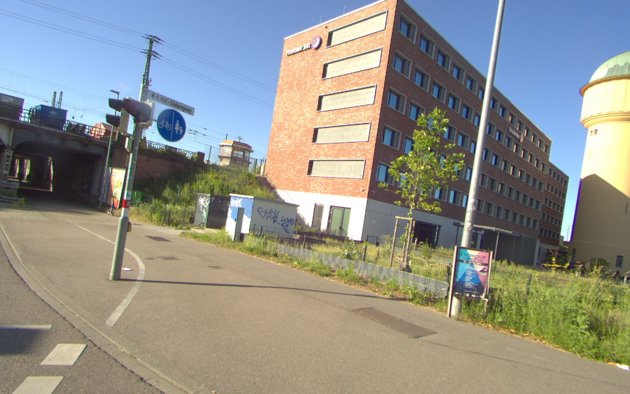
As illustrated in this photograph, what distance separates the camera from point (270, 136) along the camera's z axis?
40302 millimetres

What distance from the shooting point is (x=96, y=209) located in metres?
26.9

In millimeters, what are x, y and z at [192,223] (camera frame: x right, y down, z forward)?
(-7440, 1570, 21916)

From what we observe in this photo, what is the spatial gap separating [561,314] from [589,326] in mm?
578

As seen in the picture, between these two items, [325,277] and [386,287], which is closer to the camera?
[386,287]

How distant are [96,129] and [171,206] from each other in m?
11.8

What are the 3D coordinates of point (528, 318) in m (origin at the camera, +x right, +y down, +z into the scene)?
(3.62, 1.98, 6.14)

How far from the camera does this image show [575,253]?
6430 centimetres

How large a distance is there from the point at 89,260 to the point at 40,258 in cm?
88

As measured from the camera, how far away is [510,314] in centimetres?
639

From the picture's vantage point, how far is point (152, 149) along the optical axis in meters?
33.3

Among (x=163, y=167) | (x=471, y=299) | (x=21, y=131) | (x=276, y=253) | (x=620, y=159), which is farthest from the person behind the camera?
(x=620, y=159)

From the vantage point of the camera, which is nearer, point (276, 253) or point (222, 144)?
point (276, 253)

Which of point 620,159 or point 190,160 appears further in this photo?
point 620,159

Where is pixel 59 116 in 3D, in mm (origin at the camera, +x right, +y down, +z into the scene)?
(-20735, -6292, 29489)

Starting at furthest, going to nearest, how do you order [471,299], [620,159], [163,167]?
[620,159] → [163,167] → [471,299]

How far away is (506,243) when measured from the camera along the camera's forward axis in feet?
115

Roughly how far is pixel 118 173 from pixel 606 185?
7290 cm

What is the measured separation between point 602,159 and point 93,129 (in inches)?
2995

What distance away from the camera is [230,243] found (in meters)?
13.5

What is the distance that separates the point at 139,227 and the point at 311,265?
1115 cm

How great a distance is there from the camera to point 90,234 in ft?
40.6

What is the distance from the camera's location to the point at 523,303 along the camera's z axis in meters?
6.33
